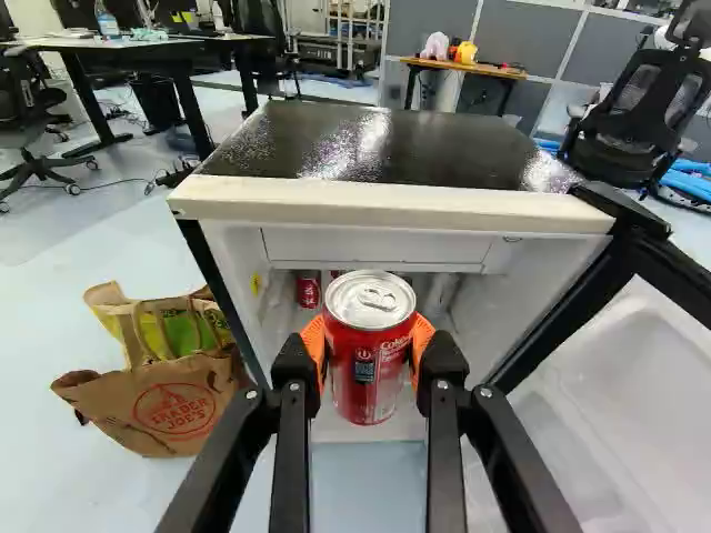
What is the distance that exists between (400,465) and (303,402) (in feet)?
2.764

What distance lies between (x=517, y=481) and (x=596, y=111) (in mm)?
2050

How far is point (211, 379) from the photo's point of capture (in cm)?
65.6

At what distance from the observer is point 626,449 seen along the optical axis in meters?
0.254

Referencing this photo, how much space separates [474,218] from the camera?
257 millimetres

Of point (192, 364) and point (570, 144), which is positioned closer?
point (192, 364)

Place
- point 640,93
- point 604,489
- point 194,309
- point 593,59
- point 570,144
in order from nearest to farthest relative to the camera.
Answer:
point 604,489 < point 194,309 < point 640,93 < point 570,144 < point 593,59

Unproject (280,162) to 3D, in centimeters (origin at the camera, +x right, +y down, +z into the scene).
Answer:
(-9.8, -13.1, 30.1)

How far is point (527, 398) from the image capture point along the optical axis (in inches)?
13.60

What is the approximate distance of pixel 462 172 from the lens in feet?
1.047

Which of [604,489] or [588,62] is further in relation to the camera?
[588,62]

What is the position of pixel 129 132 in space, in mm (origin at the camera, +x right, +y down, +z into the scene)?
(-2337, -1433, 2548)

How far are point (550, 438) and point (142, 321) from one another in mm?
1029

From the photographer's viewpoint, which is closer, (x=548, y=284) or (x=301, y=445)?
(x=301, y=445)

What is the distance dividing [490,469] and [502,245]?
349mm

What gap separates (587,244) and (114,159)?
3056 millimetres

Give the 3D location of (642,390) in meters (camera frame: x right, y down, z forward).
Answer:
(0.264, 0.107, 0.247)

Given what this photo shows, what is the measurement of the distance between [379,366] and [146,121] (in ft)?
13.012

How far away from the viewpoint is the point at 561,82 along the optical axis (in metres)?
2.360

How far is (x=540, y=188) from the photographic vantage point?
30.4cm

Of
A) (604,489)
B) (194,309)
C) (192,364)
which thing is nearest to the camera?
(604,489)

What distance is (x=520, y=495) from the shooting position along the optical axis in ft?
0.280

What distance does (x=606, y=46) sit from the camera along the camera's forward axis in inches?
82.94
